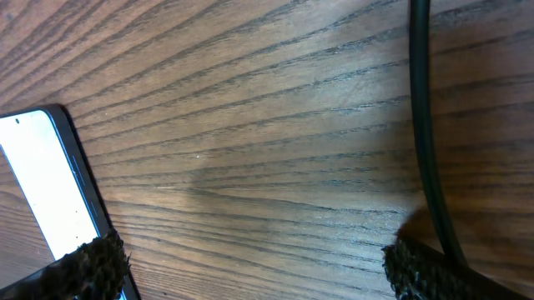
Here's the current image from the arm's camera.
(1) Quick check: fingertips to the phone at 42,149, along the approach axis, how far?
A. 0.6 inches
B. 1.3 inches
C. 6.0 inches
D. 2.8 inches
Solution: D.
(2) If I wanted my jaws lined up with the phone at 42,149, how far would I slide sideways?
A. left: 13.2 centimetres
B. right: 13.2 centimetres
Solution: A.
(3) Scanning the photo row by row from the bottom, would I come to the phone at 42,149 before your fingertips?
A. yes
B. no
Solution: B.
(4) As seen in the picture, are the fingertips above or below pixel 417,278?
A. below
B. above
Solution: B.
